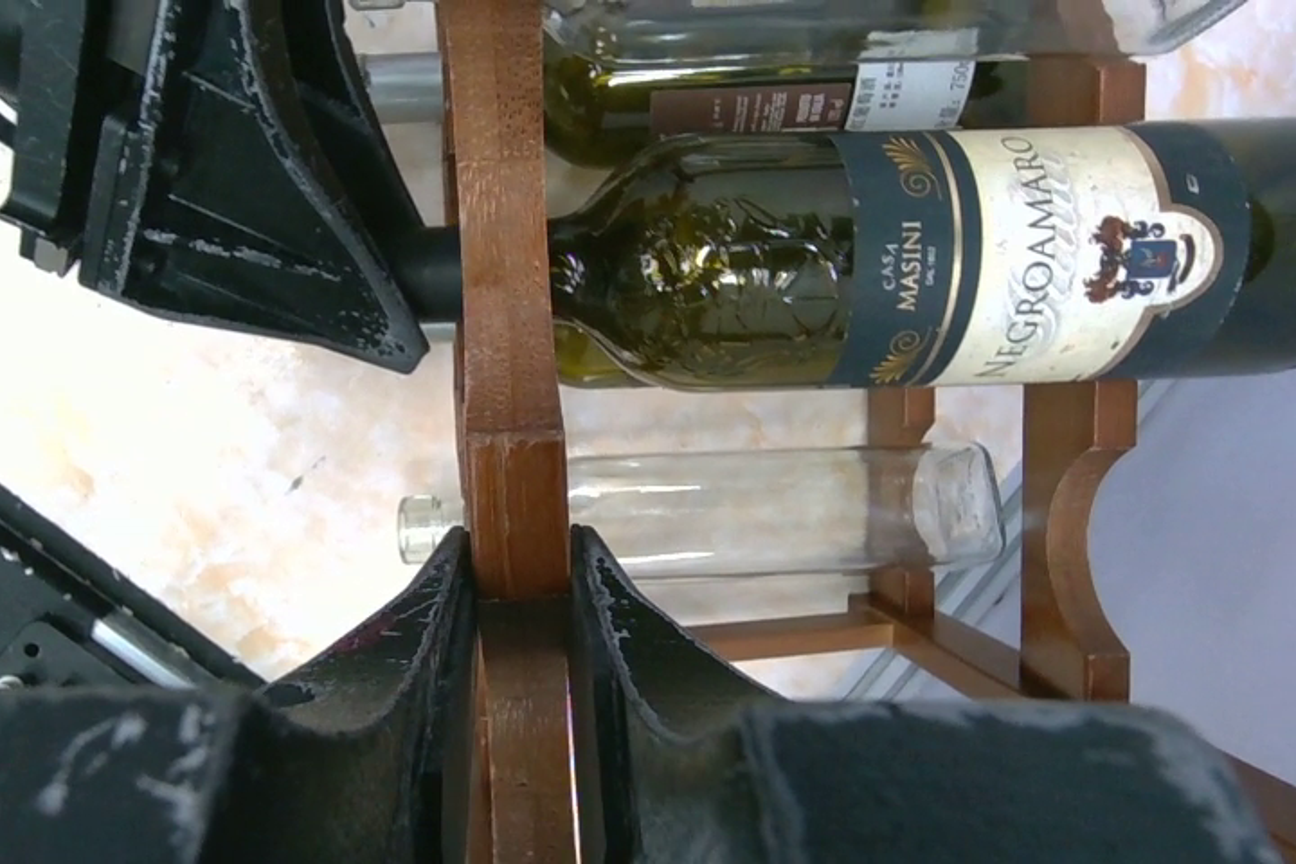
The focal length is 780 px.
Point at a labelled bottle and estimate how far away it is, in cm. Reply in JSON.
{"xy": [846, 508], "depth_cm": 36.2}
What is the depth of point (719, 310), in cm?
20.0
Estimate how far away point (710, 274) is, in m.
0.20
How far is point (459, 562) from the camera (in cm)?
12.4
